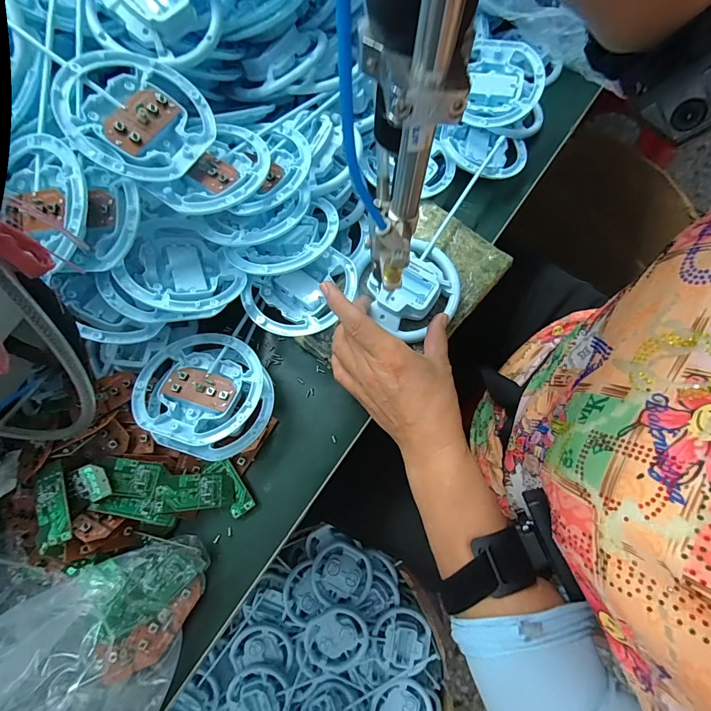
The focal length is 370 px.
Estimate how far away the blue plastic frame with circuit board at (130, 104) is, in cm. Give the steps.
Edges: (53, 116), (213, 116)
Actual size ≈ 12.3 cm
Size in the image = 213 - 53 = 160 px
Depth = focal length * actual size / size in the image = 370 * 12.3 / 160 = 28.4 cm
